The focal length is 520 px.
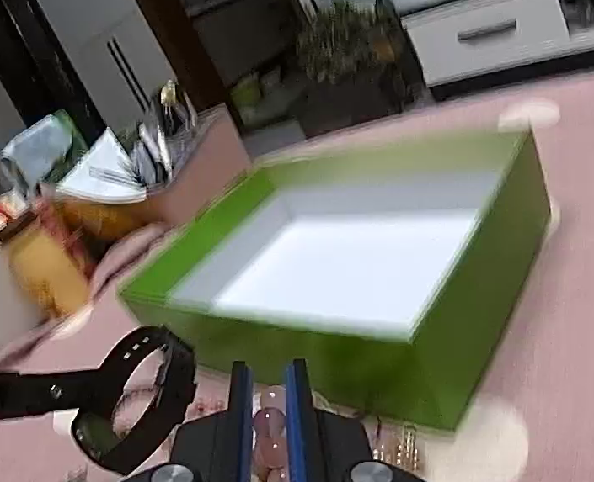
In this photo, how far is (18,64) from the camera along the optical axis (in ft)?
11.670

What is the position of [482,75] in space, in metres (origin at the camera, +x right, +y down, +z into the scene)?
(0.716, -0.635, 1.833)

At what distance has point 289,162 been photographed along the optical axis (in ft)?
1.607

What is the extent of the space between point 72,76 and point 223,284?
3402 mm

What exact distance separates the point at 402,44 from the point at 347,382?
78.91 inches

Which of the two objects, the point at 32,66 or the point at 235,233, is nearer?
the point at 235,233

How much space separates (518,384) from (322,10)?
2.086 meters

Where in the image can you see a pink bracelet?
[271,422]

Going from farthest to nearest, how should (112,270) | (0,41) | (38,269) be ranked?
(0,41), (112,270), (38,269)

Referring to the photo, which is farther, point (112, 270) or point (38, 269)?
point (112, 270)

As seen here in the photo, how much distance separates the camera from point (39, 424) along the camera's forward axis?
0.413m

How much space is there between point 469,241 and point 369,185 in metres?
0.209

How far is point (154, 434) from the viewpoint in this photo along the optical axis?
0.695 feet

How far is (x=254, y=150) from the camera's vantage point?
262.4 cm

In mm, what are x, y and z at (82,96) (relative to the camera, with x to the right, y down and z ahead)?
(-1514, -1038, 3372)

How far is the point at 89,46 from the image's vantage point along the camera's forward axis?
2.940 m

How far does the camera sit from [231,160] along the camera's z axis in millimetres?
746

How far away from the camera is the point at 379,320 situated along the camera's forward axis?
13.67 inches
